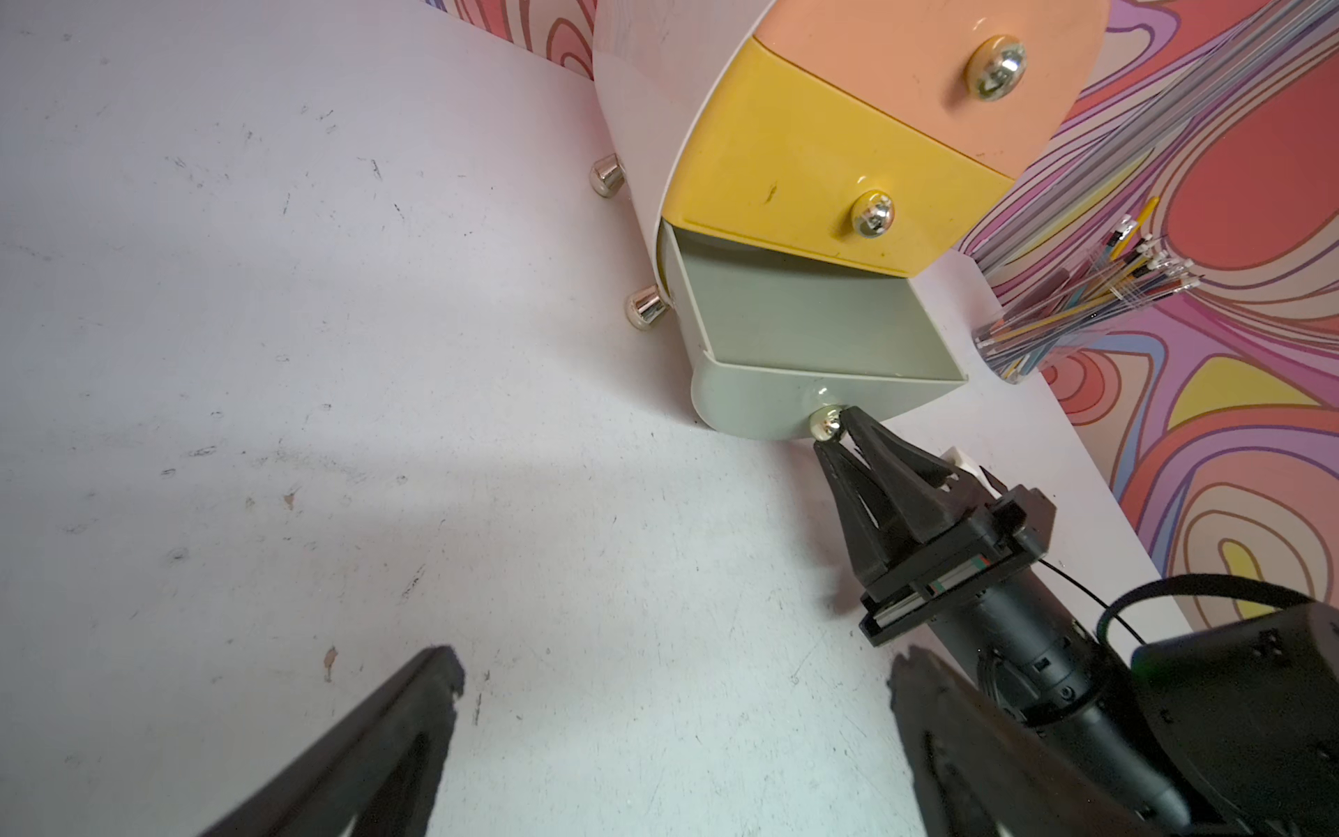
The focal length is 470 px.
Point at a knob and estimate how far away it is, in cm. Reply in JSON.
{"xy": [997, 65], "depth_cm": 20.0}
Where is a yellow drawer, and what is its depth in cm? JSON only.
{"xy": [792, 146], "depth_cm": 21.6}
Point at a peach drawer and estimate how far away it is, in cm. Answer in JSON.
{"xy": [890, 50], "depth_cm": 19.3}
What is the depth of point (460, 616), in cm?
19.8
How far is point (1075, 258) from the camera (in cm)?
53.3
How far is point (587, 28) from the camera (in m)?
0.449
